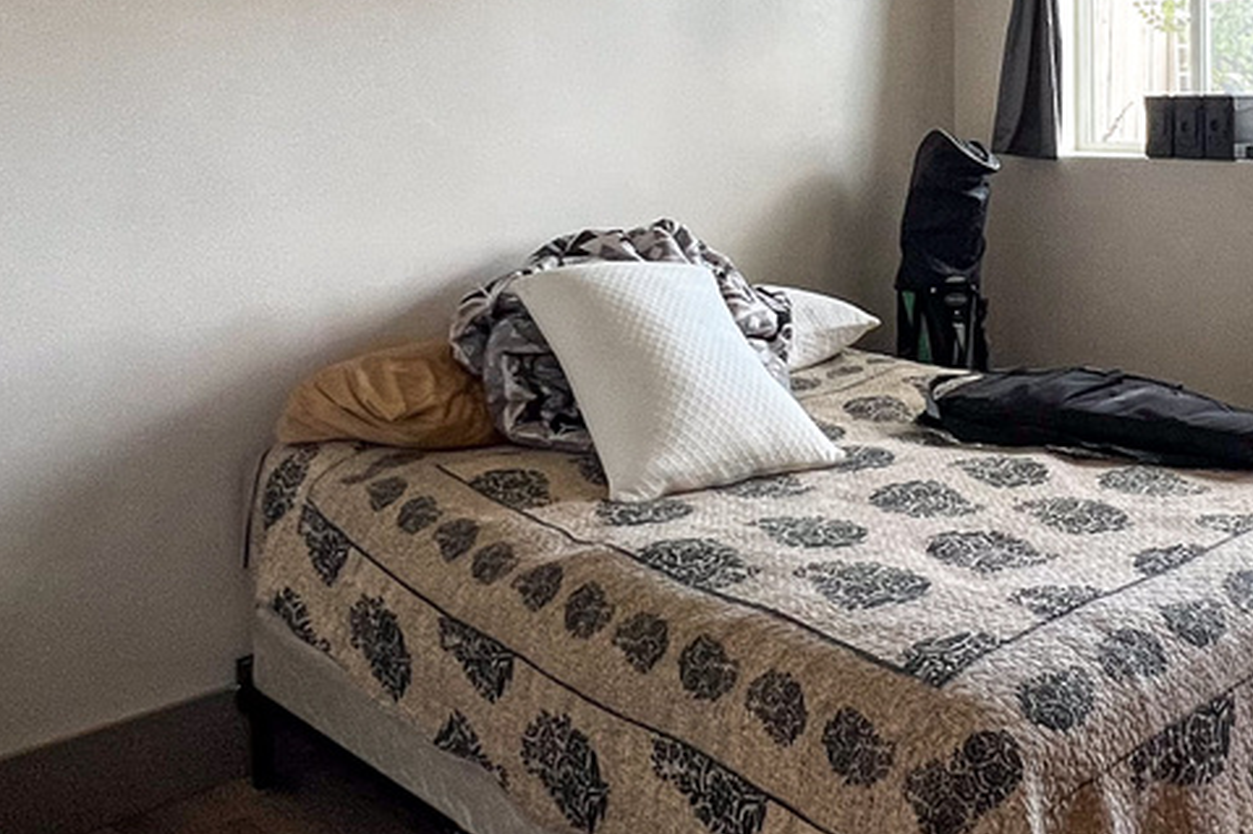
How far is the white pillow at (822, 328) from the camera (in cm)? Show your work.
Edges: (763, 287), (881, 325)
Real size ~ 28.1 cm
Apparent size = sqrt((881 - 763)**2 + (325 - 287)**2) = 124 px
Focal length ~ 1590 px
Depth = focal length * real size / apparent size = 1590 * 28.1 / 124 = 360.3 cm
